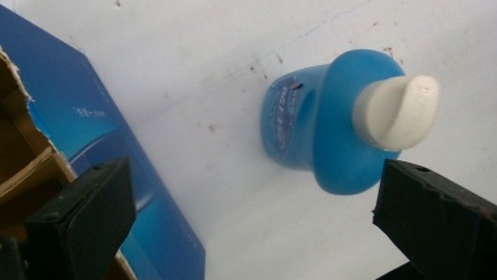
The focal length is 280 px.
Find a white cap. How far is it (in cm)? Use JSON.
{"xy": [396, 103], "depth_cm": 11.6}
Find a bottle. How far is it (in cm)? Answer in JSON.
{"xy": [348, 115], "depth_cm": 13.9}
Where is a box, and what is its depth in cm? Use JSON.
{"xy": [39, 126], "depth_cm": 13.5}
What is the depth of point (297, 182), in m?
0.321
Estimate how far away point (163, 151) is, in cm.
30.5
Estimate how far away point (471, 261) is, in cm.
6.3
